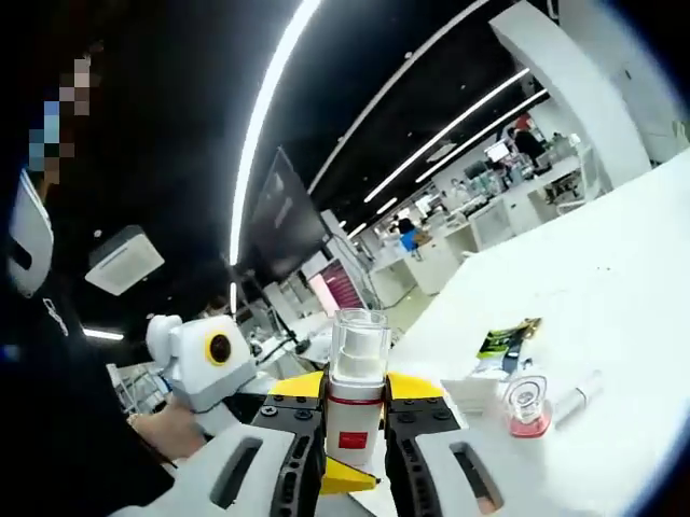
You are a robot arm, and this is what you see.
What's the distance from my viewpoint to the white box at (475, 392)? 0.16 m
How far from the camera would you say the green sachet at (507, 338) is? 0.41 m
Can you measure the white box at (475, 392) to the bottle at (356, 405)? 0.13 m
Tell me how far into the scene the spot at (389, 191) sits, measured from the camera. 5.22 m
